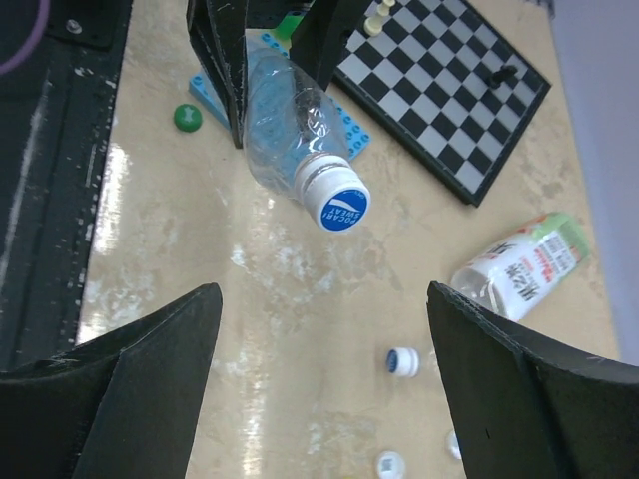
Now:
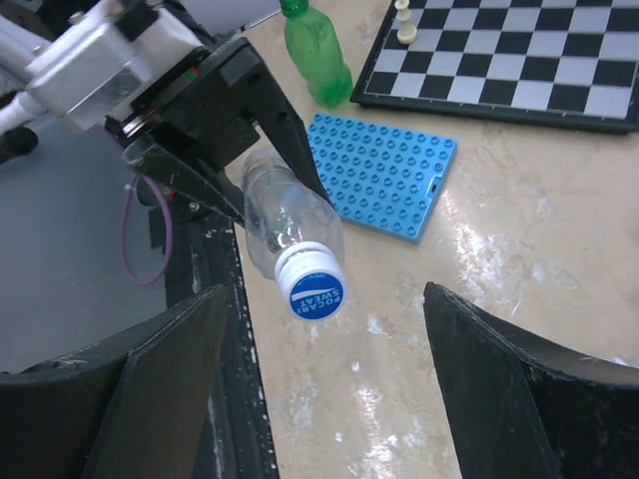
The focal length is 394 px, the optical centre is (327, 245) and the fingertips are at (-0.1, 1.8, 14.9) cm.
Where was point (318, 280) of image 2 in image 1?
[357, 198]
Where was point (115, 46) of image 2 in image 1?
out of view
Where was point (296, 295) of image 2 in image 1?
[334, 201]
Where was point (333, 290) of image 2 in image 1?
[357, 213]
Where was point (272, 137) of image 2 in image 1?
[323, 44]
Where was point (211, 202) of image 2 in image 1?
[229, 57]
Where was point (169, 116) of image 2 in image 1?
out of view
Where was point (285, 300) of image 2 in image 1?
[320, 198]
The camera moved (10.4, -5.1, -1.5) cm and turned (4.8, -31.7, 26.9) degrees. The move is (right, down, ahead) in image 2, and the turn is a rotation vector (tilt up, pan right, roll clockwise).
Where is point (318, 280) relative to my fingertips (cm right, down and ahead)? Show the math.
Match in image 1: (357, 198)
Lens distortion: small
With the camera's turn undone = (357, 198) rotated by (-4.8, 31.7, -26.9) degrees = (578, 156)
Parallax in x = 578 − 318 = 260 px
Pixels from centre = 578 − 327 = 251 px
Depth = (focal length × move right − pixels from centre × move ahead) / parallax = (394 × 10.4 − 251 × (-1.5)) / 260 = (4097.6 − (-376.5)) / 260 = 4474.1 / 260 = 17.2 cm
Right of the camera = (x − centre x) × depth / focal length = (318 − 327) × 17.2 / 394 = -0.4 cm
Down from the camera = (y − centre y) × depth / focal length = (280 − 245) × 17.2 / 394 = 1.5 cm
From the fingertips = (right, down, depth) − fingertips = (-0.4, 1.5, 17.2) − (-0.1, 1.8, 14.9) = (-0.3, -0.3, 2.3) cm
Between the fingers? no
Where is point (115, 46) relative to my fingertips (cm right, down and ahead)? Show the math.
Match in image 1: out of view, so can't triangulate
Depth by eye ≈ 14.4 cm
Right of the camera ≈ -7.9 cm
Down from the camera ≈ -7.4 cm
From the fingertips = (right, down, depth) − fingertips = (-7.9, -7.4, 14.4) − (-0.1, 1.8, 14.9) = (-7.8, -9.2, -0.5) cm
Between the fingers? no
